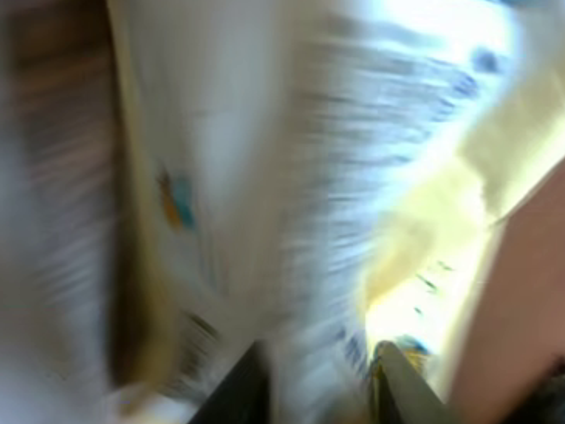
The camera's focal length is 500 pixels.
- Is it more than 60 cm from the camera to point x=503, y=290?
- No
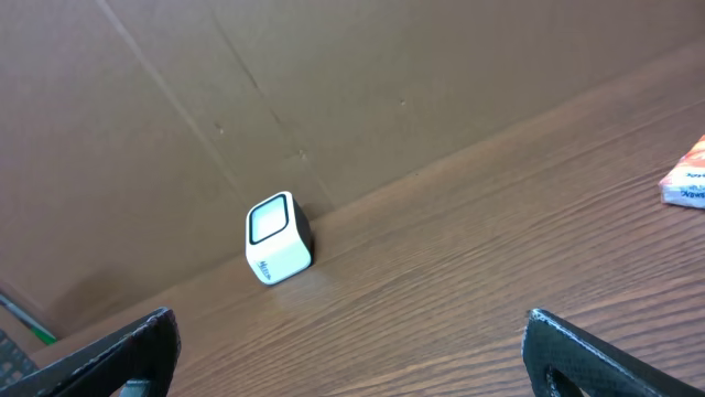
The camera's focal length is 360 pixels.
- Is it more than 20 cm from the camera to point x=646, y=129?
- Yes
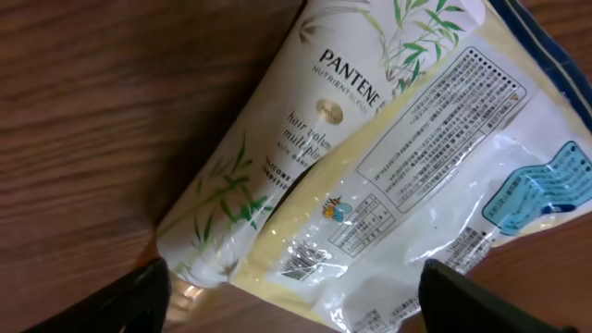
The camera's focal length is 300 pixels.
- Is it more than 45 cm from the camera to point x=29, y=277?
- No
